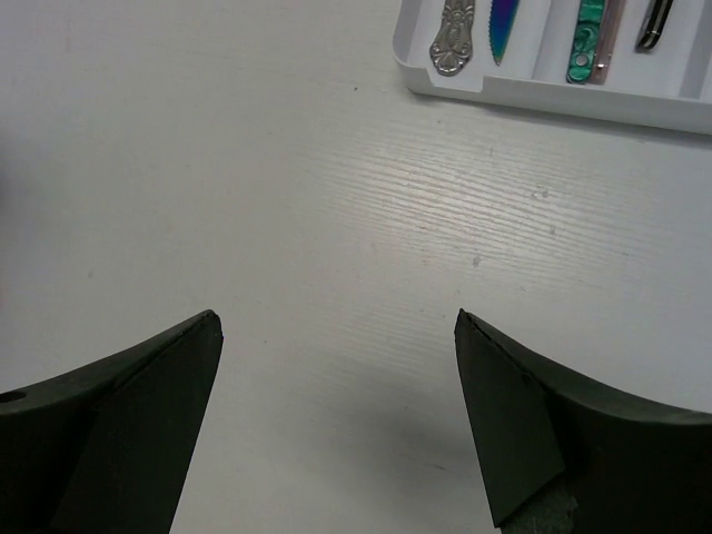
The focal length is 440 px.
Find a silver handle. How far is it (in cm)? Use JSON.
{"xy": [454, 33], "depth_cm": 27.0}
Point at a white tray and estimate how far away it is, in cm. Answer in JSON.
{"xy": [556, 95], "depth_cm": 23.4}
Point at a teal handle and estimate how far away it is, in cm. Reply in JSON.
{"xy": [586, 45], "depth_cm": 24.5}
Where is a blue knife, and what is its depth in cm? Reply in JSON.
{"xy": [504, 22], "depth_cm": 26.1}
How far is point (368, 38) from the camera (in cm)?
29.0
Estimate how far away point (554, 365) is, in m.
0.095
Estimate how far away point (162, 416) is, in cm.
10.4
